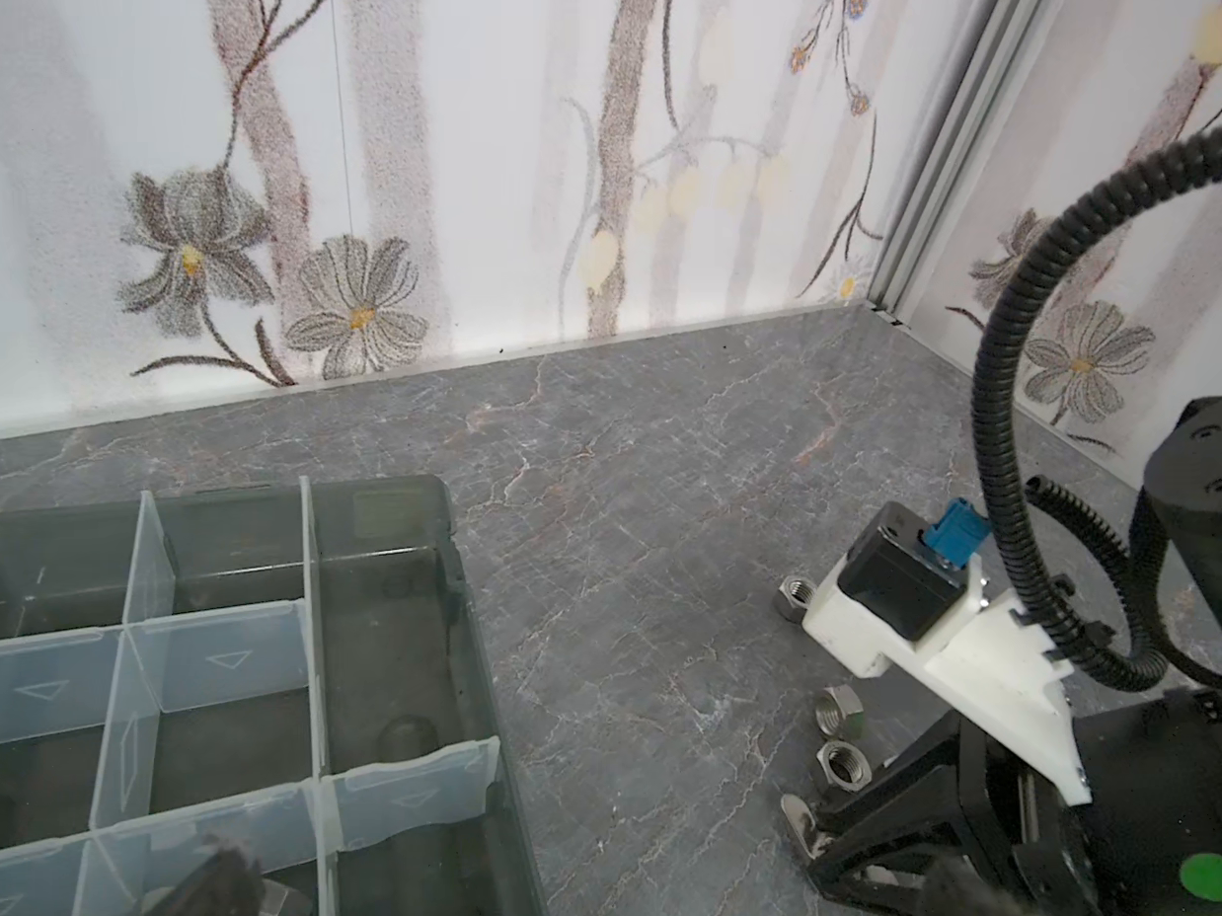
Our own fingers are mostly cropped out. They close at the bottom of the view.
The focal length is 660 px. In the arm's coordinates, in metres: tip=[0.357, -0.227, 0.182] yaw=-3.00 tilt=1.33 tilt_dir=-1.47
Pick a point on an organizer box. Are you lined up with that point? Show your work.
Organizer box: at (469, 638)
Spot straight below the gripper: below the image
Error right in the image ≈ -0.026 m
Error up in the image ≈ 0.140 m
Image right, in the arm's axes = (cos(yaw), sin(yaw)) = (cos(-3.00), sin(-3.00)) = (-0.990, -0.141)
Image up, in the arm's axes = (-sin(yaw), cos(yaw)) = (0.141, -0.990)
Move = error right * image right + error up * image up = -0.026 * (-0.990, -0.141) + 0.140 * (0.141, -0.990) = (0.045, -0.135) m
Target = tip + move = (0.357, -0.227) + (0.045, -0.135) = (0.402, -0.362) m
Length of the move = sqrt(0.045^2 + (-0.135)^2) = 0.142 m
Lined up (within 0.02 m)? 0.142 >= 0.02, so no
